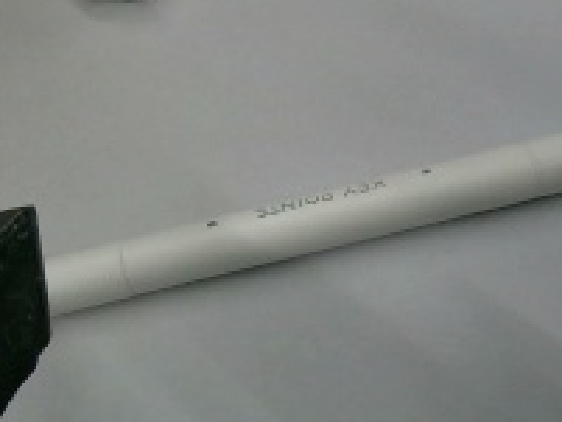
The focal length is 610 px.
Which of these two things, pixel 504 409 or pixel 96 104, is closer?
pixel 504 409

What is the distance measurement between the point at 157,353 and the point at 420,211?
0.211ft

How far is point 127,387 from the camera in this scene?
0.128m

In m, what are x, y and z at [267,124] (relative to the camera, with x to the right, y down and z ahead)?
(-0.004, -0.022, 0.155)

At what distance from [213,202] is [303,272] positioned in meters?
0.028

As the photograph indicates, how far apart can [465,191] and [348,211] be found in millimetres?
26

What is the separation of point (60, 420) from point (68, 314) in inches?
0.88

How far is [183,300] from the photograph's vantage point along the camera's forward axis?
13.5 cm

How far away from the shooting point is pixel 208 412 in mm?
124

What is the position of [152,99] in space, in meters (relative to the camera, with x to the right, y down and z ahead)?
(-0.034, -0.030, 0.162)

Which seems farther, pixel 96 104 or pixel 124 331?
pixel 96 104

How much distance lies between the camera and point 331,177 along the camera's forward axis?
146mm

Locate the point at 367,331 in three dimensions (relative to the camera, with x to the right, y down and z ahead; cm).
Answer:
(1.8, 2.5, 12.8)

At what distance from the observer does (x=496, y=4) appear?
16.6 centimetres

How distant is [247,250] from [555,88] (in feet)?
0.290

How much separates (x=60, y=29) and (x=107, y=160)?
0.051m

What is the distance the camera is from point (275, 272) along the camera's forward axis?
13.6cm

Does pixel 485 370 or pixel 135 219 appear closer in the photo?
pixel 485 370

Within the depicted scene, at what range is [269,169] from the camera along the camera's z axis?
14.9 centimetres

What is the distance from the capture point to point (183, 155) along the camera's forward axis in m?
0.153

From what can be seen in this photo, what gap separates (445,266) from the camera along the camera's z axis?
13.3 cm
